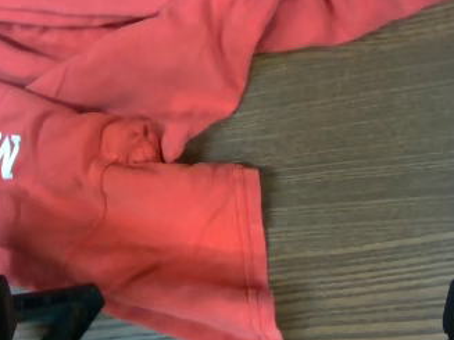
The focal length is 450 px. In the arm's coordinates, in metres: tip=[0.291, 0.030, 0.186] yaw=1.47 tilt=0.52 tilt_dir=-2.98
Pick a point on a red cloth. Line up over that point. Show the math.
Red cloth: pixel (31, 40)
Spot straight below the gripper: (285, 211)
Offset right in the image ≈ -0.186 m
Offset up in the image ≈ 0.120 m
Image right, in the arm's axes = (cos(yaw), sin(yaw)) = (cos(1.47), sin(1.47)) = (0.101, 0.995)
Image up, in the arm's axes = (-sin(yaw), cos(yaw)) = (-0.995, 0.101)
Move = offset right × image right + offset up × image up = -0.186 × (0.101, 0.995) + 0.120 × (-0.995, 0.101) = (-0.138, -0.173) m
Target = tip + move = (0.291, 0.030) + (-0.138, -0.173) = (0.153, -0.143) m
Length of the move = √((-0.138)² + (-0.173)²) = 0.221 m
Lined up to begin with (within 0.02 m)? 0.221 ≥ 0.02, so no
